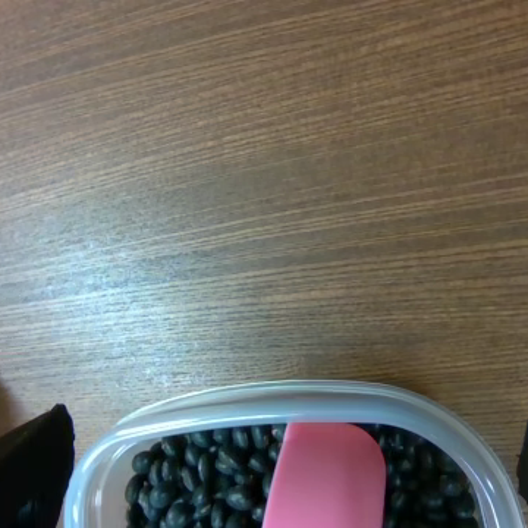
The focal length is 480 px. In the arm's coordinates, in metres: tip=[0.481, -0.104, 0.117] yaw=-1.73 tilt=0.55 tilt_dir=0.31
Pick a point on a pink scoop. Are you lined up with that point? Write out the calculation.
Pink scoop: at (327, 486)
Where the gripper would land: (354, 381)
Offset right in the image: about -0.007 m
Offset up in the image: about -0.032 m
Image right, in the arm's axes = (cos(yaw), sin(yaw)) = (cos(-1.73), sin(-1.73)) = (-0.159, -0.987)
Image up, in the arm's axes = (-sin(yaw), cos(yaw)) = (0.987, -0.159)
Move = offset right * image right + offset up * image up = -0.007 * (-0.159, -0.987) + (-0.032) * (0.987, -0.159) = (-0.030, 0.012) m
New position = tip + move = (0.481, -0.104) + (-0.030, 0.012) = (0.451, -0.092) m
Distance to move = sqrt((-0.030)^2 + 0.012^2) = 0.032 m
Lined up (within 0.02 m)? 0.032 >= 0.02, so no
